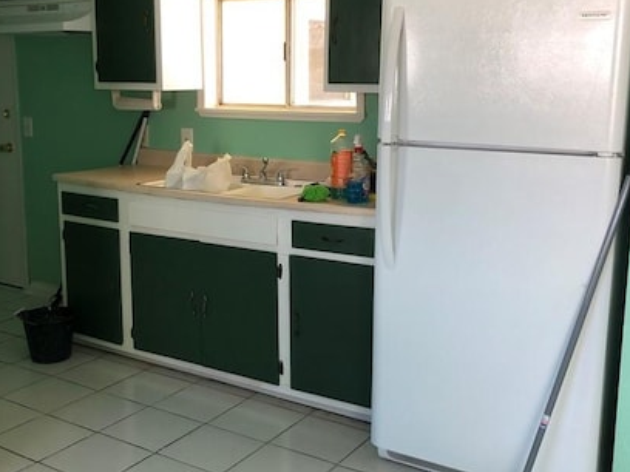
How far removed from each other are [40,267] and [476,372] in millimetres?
3164

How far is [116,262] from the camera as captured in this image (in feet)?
12.1

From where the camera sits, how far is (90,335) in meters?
3.91

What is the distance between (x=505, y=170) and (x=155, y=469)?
1579 millimetres

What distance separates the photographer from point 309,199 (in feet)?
10.3

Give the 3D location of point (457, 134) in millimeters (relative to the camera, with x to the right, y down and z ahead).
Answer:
(441, -314, 2495)

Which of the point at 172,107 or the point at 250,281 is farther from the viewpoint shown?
the point at 172,107

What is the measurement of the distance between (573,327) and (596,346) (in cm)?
9

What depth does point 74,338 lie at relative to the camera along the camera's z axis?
13.2ft

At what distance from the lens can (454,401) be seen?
267 cm

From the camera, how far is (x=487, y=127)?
245cm

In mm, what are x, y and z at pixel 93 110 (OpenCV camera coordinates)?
(-1252, -712, 4386)

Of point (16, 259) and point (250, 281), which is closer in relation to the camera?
point (250, 281)

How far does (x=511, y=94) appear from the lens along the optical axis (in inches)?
94.3

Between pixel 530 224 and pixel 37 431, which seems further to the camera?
pixel 37 431

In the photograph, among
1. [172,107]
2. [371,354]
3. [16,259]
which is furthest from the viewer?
[16,259]

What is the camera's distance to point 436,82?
2.51 meters

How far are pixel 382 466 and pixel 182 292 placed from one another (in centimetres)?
119

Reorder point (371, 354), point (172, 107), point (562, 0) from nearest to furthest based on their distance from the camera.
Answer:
point (562, 0) → point (371, 354) → point (172, 107)

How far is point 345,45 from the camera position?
126 inches

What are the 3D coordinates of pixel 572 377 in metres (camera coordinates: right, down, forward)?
(0.77, 0.43, 2.46)

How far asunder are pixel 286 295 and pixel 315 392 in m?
0.42

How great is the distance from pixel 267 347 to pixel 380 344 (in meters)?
0.69
